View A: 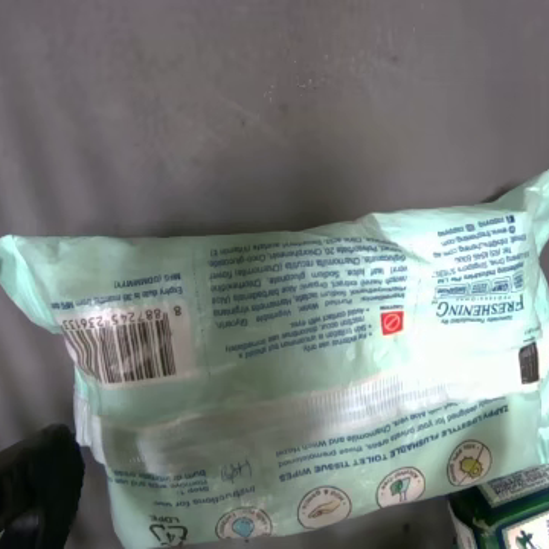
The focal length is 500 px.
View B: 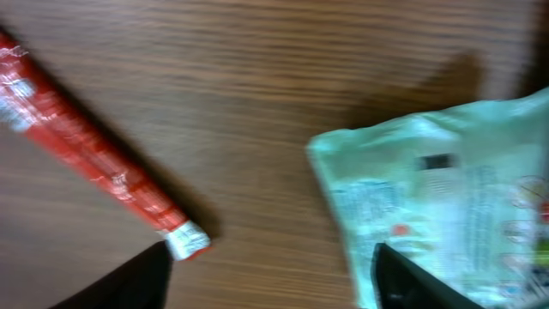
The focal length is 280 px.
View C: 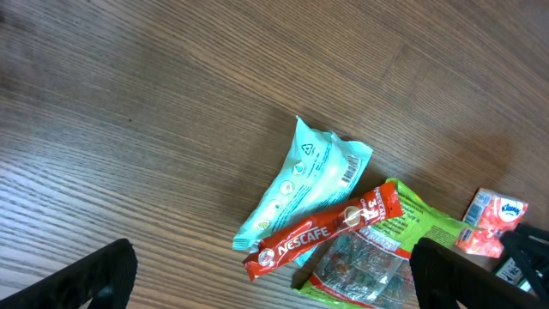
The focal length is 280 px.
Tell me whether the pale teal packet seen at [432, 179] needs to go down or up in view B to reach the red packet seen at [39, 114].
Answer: Up.
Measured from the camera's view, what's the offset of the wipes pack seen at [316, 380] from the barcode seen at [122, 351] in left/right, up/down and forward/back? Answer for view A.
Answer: 37 mm to the right, 7 mm down and 9 mm forward.
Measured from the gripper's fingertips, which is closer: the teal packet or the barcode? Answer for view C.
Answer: The teal packet.
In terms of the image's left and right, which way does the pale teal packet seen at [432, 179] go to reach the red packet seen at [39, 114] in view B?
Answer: Left.
